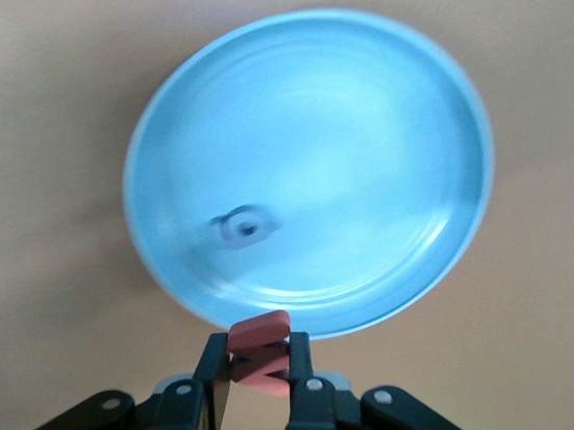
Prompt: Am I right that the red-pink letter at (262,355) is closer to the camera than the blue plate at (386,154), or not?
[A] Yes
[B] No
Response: A

